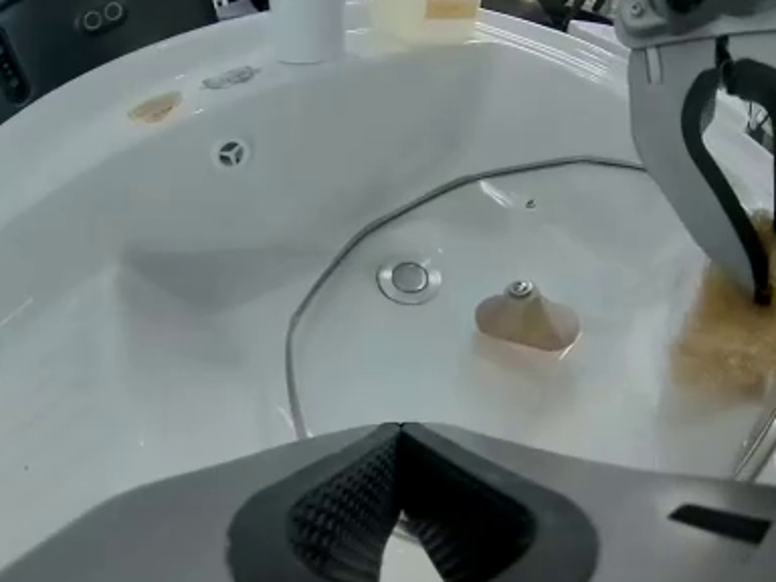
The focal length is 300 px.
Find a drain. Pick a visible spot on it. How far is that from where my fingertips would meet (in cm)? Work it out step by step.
Where the fingertips would meet: pixel (416, 417), depth ≈ 11.0 cm
Drain: pixel (407, 279), depth ≈ 28.2 cm
Forward = object depth - fingertip depth = 28.2 - 11.0 = 17.2 cm
Right of the fingertips ≈ 0.3 cm
Down from the fingertips ≈ -5.1 cm
Straight-line distance = sqrt(forward^2 + right^2 + down^2) = sqrt(17.2^2 + 0.3^2 + (-5.1)^2) = 17.9 cm
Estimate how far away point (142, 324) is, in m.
0.142
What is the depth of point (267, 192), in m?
0.214
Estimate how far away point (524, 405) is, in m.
0.206
